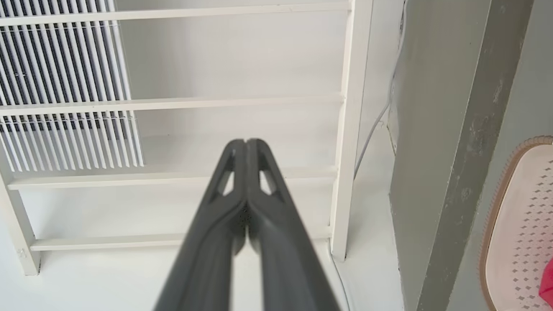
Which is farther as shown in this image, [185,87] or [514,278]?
[185,87]

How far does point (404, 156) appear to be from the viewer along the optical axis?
97.6cm

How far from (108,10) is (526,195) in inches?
32.27

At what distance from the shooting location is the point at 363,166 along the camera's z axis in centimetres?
110.5

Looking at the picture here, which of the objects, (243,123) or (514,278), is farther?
(243,123)

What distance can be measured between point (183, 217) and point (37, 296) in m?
0.452

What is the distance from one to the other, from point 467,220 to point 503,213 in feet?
0.984

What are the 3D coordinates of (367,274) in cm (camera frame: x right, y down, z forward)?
(24.9, 32.2, 103.4)

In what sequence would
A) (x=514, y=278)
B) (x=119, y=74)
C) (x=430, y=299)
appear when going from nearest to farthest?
(x=514, y=278)
(x=119, y=74)
(x=430, y=299)

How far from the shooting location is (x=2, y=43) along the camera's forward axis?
0.686 m

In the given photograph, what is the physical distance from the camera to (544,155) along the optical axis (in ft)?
1.566

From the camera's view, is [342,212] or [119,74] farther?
[342,212]

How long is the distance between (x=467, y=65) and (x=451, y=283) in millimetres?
534

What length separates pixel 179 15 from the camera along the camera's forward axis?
0.678 m

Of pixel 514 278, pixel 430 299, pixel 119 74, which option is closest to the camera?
pixel 514 278

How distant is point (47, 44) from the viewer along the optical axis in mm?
697

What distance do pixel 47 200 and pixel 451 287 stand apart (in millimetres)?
1104

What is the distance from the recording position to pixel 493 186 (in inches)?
29.31

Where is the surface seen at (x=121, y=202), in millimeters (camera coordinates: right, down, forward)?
(-452, 139, 1006)

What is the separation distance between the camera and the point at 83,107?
755 millimetres

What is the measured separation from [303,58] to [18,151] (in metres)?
0.815

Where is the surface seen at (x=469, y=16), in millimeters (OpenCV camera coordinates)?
(352, -256, 651)

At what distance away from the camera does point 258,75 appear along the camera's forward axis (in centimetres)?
102.3
